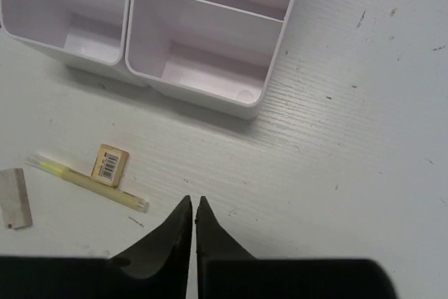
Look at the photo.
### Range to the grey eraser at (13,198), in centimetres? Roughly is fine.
29

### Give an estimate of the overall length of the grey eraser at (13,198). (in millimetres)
54

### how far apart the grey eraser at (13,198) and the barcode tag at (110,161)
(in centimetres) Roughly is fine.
10

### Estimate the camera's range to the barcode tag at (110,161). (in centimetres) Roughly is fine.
28

